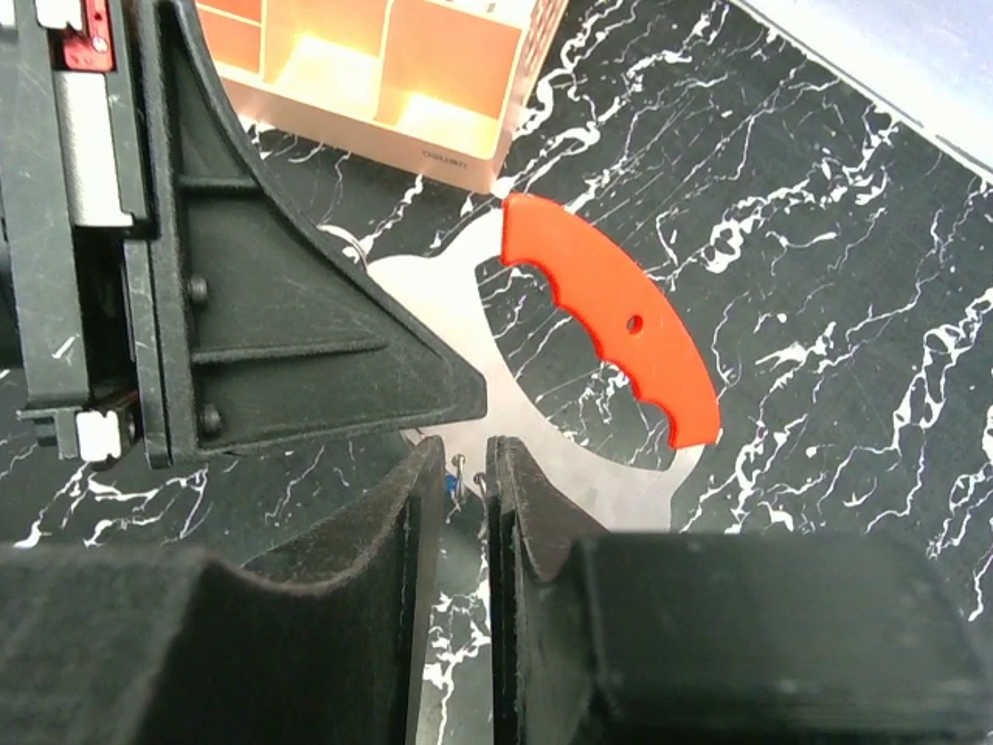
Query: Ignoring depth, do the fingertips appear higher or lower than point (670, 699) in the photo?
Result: Higher.
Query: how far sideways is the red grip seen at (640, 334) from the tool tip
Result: 5.5 cm right.
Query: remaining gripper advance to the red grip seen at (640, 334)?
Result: 5.2 cm.
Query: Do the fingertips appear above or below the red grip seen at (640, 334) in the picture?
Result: Below.
